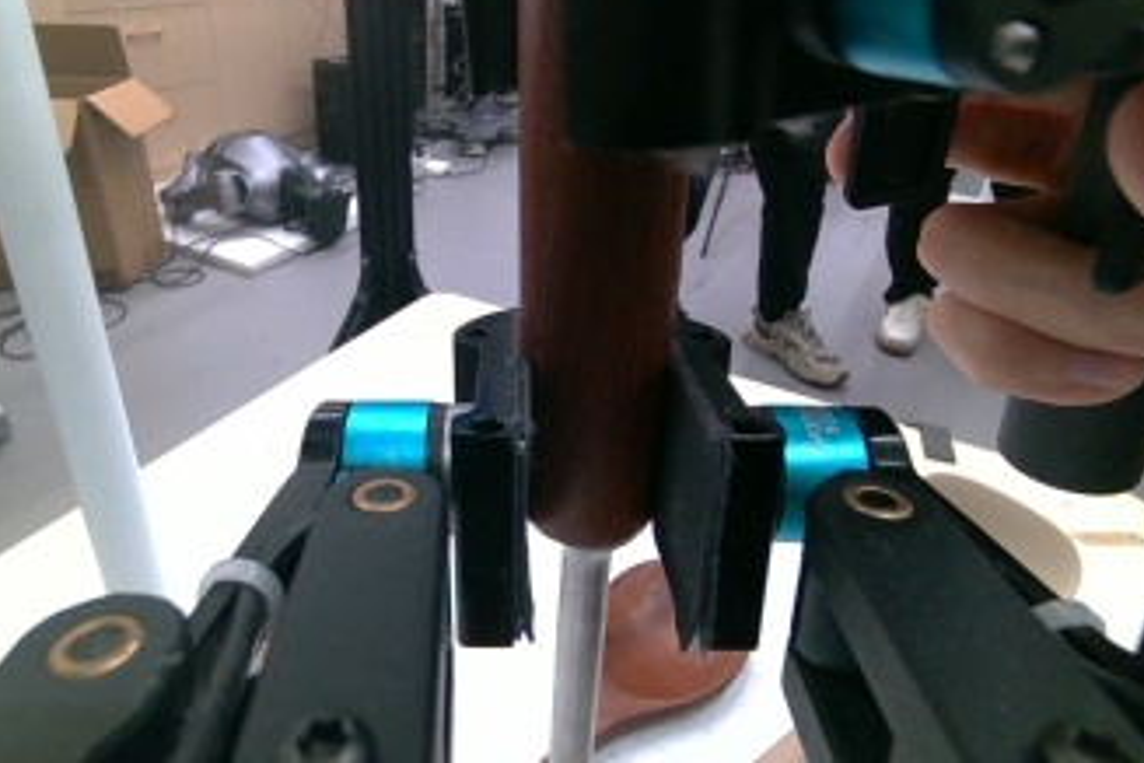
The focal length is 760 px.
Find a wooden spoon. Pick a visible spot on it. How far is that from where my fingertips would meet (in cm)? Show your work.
Where the fingertips would meet: at (575, 392), depth: about 11.4 cm
Wooden spoon: at (662, 680), depth: about 33.9 cm
Ahead = object depth - fingertip depth = 33.9 - 11.4 = 22.5 cm
Right of the fingertips: about 5.8 cm
Down from the fingertips: about 14.4 cm
Straight-line distance = sqrt(ahead^2 + right^2 + down^2) = sqrt(22.5^2 + 5.8^2 + 14.4^2) = 27.3 cm
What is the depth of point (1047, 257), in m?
0.122
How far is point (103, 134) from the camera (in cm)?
190.2
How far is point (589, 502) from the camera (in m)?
0.093
